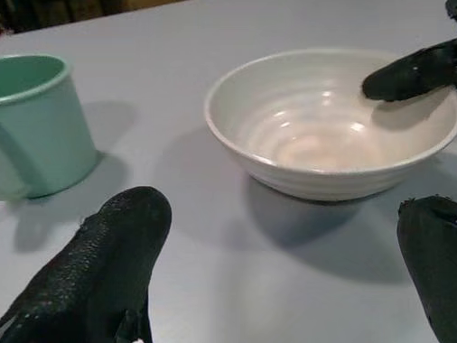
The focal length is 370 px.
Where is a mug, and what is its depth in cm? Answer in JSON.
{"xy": [14, 124], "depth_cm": 23.1}
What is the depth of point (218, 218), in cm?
25.4
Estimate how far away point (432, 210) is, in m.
0.085
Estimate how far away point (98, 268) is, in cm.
6.5
